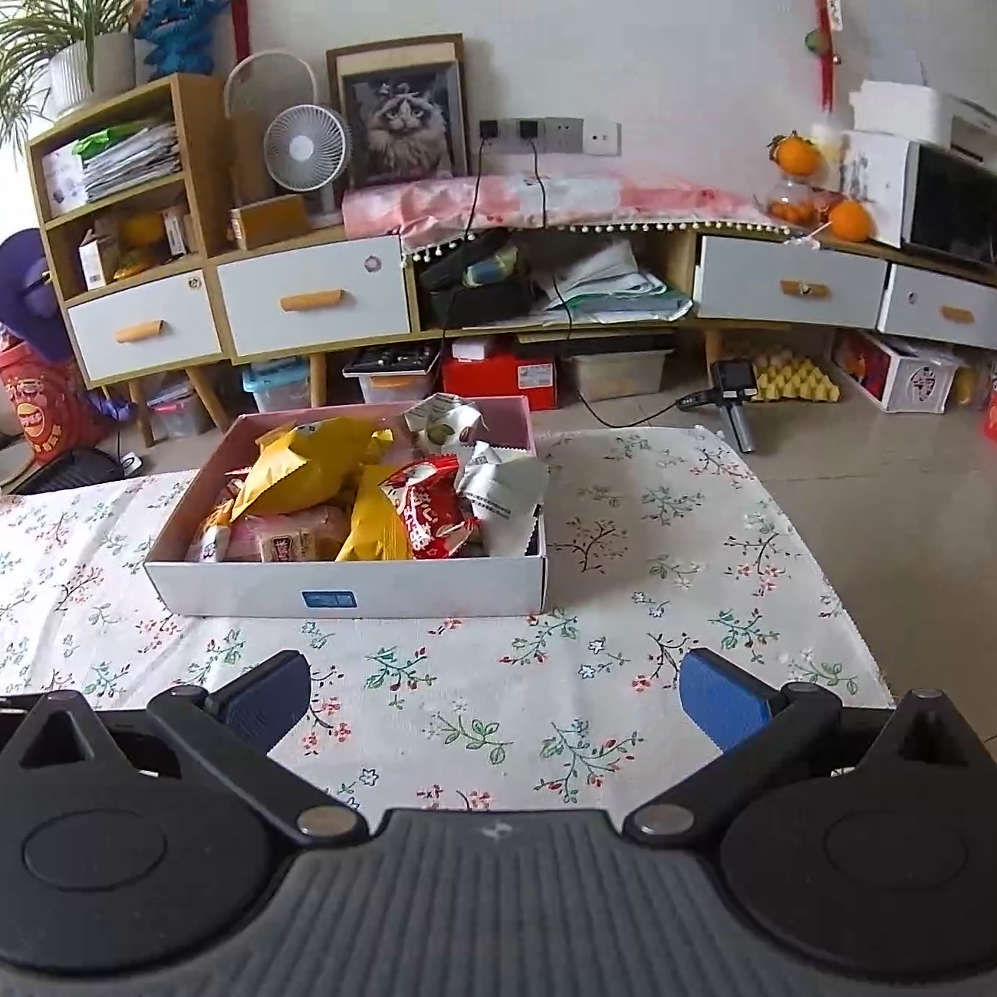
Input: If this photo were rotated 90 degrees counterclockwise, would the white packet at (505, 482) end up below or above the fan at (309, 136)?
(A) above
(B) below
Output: A
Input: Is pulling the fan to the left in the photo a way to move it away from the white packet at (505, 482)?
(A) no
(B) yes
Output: B
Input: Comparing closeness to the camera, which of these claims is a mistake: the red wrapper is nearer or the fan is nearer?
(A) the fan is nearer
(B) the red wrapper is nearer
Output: A
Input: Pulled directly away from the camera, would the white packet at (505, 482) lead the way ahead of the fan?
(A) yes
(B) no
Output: B
